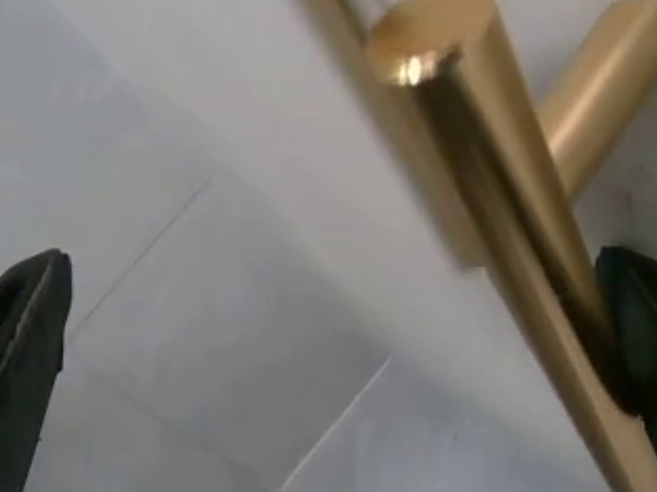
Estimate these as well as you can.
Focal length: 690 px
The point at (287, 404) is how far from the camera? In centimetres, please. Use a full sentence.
The point at (287, 404) lies at roughly 74.7 cm from the camera.

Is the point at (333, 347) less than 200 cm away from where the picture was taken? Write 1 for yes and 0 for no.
1

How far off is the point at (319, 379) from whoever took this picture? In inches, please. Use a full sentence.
The point at (319, 379) is at a depth of 29.8 in.

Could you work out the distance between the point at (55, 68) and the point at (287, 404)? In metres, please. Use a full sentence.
The estimated distance from the point at (287, 404) to the point at (55, 68) is 0.429 m.

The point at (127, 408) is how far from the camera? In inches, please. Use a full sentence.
The point at (127, 408) has a depth from the camera of 24.7 in.

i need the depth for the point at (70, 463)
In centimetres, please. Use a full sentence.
The point at (70, 463) lies at roughly 62.0 cm from the camera.

